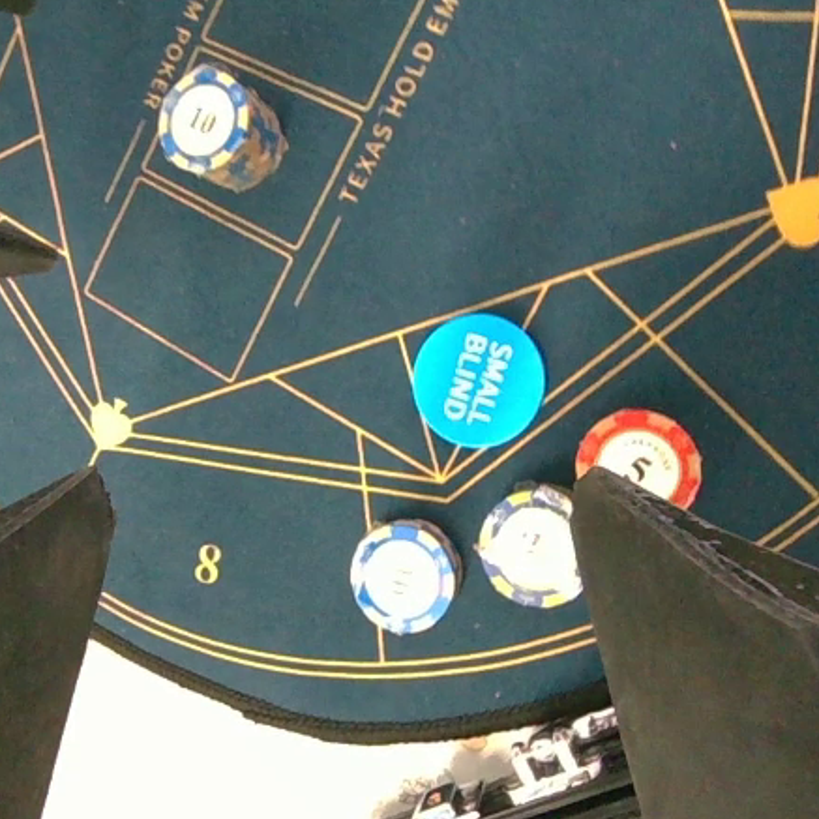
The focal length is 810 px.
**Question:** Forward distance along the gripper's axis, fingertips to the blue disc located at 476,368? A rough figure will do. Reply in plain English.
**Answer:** The forward offset of the blue disc located at 476,368 from the gripper's fingertips along the tool axis is 5 in.

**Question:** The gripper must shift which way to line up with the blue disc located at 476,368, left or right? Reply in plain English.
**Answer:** For alignment with the blue disc located at 476,368, the direction of travel is right.

